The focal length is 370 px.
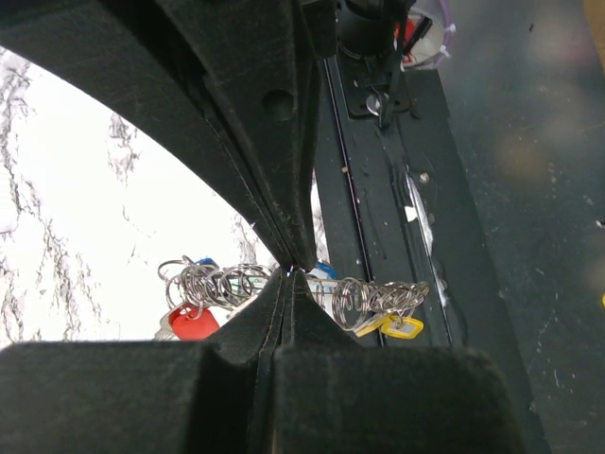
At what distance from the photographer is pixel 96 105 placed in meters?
0.409

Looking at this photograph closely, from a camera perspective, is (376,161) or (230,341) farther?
(376,161)

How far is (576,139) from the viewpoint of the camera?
41.3 centimetres

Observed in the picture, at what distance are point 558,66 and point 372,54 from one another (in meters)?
0.229

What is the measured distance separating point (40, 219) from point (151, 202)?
11.1 cm

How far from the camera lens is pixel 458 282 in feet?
1.186

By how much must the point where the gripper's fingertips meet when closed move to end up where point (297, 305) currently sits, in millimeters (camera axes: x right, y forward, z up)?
(4, -46, -2)

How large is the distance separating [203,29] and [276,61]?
1.6 centimetres

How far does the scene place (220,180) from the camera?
4.28 inches

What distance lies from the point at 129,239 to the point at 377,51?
0.337 m

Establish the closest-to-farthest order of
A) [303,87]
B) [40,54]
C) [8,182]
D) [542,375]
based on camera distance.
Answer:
1. [40,54]
2. [303,87]
3. [542,375]
4. [8,182]

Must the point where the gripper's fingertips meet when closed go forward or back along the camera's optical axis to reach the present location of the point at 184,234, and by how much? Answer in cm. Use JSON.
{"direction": "forward", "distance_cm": 21.9}

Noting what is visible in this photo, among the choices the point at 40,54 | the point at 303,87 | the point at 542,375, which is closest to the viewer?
the point at 40,54

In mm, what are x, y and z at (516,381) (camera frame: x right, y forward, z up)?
(194, 336, -137)

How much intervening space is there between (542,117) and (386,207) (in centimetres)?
21.8

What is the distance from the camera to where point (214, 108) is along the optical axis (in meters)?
0.089

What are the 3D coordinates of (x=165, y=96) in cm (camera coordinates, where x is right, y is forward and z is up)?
(-3.0, 8.0, 2.9)

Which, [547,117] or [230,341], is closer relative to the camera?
[230,341]

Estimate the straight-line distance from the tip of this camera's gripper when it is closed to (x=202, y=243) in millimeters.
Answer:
237

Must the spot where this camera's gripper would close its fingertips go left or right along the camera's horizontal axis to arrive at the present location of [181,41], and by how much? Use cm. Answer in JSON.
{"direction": "left", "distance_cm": 1.8}

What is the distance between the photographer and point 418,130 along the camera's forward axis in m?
0.411

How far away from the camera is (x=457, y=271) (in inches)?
14.35

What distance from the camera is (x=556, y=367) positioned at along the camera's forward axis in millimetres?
341

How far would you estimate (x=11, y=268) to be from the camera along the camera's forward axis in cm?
35.2

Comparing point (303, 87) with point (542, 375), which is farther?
point (542, 375)

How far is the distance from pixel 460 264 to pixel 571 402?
0.154m

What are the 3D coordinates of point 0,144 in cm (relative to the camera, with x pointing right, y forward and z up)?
(-32.5, 39.1, 9.3)
